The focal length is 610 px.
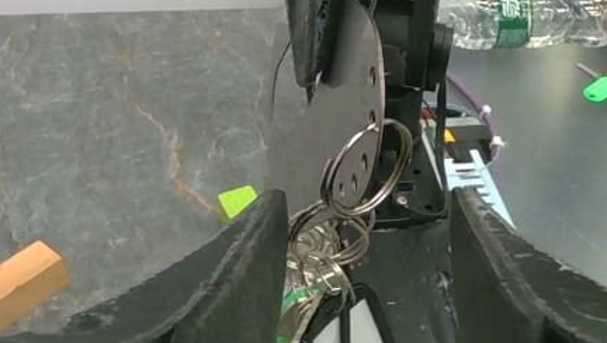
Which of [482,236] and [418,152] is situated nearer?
[482,236]

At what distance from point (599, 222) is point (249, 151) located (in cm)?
28.3

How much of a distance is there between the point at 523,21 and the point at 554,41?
0.050 meters

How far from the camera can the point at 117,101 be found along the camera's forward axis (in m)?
0.565

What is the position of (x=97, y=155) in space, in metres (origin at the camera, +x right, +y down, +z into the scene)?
(-0.164, -0.014, 0.511)

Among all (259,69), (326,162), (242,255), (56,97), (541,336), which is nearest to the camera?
(541,336)

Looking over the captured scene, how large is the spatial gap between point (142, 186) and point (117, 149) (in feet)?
0.173

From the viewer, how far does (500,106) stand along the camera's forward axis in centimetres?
55.5

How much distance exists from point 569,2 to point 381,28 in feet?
1.017

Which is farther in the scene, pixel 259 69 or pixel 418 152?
pixel 259 69

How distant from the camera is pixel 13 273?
1.277ft

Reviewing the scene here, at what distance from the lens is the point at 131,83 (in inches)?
23.21

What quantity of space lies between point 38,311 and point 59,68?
0.290 meters

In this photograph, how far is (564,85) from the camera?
1.909 feet

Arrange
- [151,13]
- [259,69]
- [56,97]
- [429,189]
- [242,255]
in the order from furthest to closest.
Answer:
[151,13] > [259,69] > [56,97] > [429,189] > [242,255]

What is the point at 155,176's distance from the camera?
1.609ft

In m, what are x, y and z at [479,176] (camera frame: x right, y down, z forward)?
(0.144, 0.004, 0.485)

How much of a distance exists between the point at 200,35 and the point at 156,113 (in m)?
0.140

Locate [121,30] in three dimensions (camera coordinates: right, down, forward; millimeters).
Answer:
(-192, -152, 665)

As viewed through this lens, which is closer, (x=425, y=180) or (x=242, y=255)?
(x=242, y=255)

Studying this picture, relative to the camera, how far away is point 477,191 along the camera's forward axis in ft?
1.542

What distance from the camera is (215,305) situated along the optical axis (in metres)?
0.086

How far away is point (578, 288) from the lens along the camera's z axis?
85 mm
